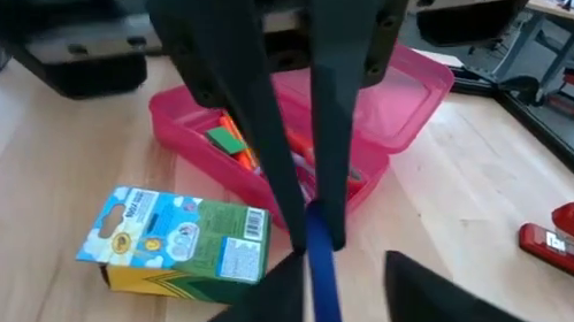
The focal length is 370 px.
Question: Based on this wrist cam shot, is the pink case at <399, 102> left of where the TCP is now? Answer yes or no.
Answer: No

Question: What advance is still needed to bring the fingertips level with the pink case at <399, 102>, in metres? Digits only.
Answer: 0.339

